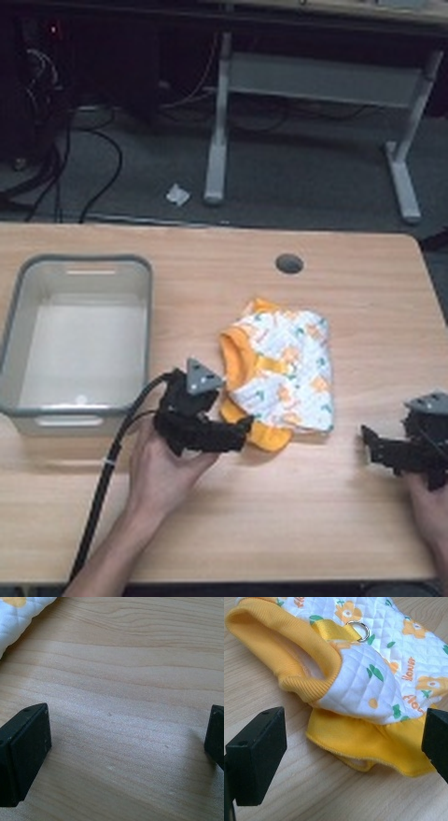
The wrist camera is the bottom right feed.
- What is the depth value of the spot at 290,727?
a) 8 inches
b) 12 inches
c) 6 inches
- c
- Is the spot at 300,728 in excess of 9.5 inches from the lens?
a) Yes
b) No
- b
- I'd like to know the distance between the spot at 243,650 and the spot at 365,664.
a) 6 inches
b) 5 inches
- b
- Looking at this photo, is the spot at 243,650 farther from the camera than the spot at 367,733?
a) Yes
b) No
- a
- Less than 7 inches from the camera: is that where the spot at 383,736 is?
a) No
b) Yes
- b
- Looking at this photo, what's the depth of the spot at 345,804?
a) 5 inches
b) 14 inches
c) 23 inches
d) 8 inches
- a
